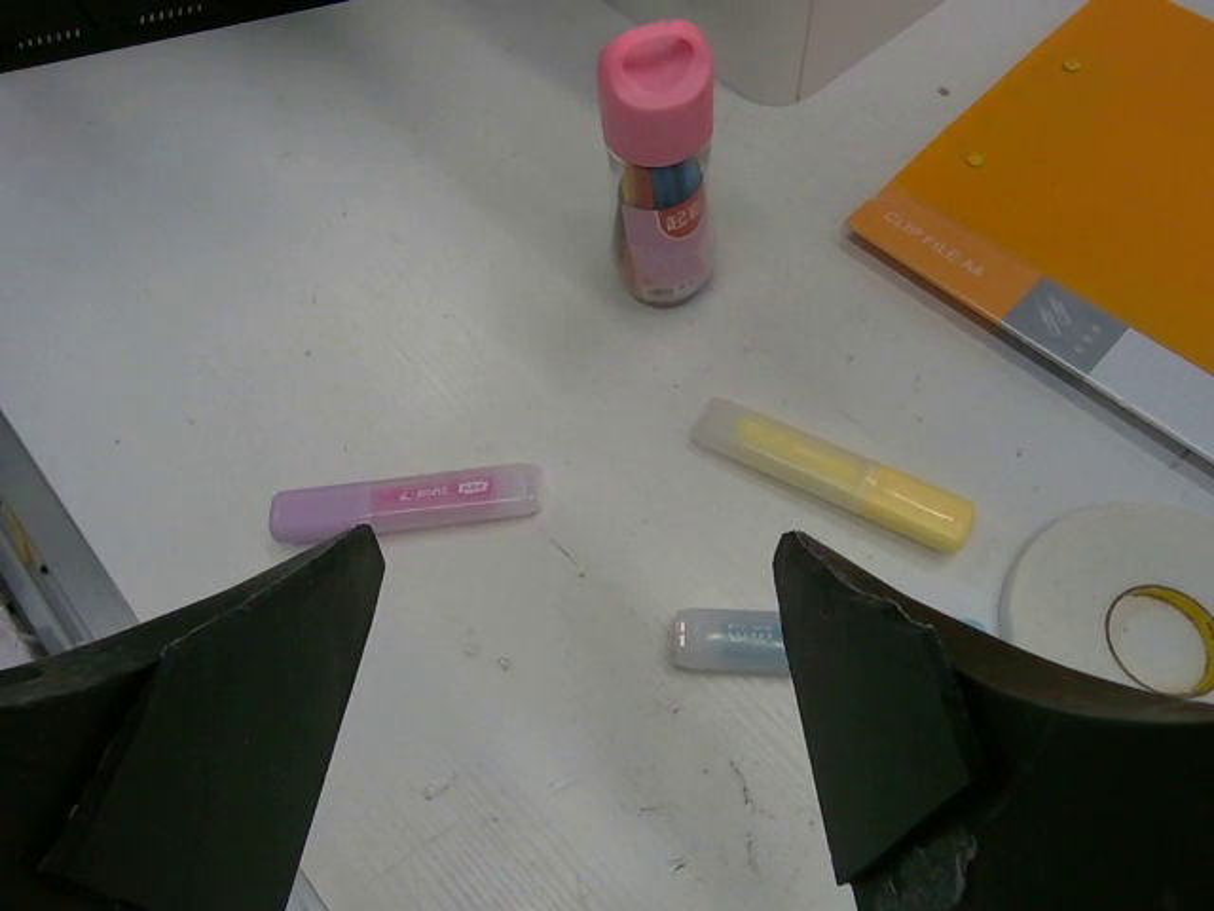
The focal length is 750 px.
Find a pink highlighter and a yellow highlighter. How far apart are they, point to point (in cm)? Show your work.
Pink highlighter: pixel (406, 501), depth ≈ 32.0 cm
Yellow highlighter: pixel (831, 473), depth ≈ 30.6 cm
Offset in the image plane ≈ 17.9 cm
Depth offset = 32.0 - 30.6 = 1.4 cm
Distance = sqrt(offset in the image plane^2 + depth offset^2) = sqrt(17.9^2 + 1.4^2) = 18.0 cm
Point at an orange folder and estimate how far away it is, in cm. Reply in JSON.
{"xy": [1082, 171], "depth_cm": 35.9}
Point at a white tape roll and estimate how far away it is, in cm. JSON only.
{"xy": [1120, 579], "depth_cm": 28.4}
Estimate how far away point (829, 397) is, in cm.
33.6
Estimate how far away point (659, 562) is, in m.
0.313
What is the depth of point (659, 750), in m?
0.283
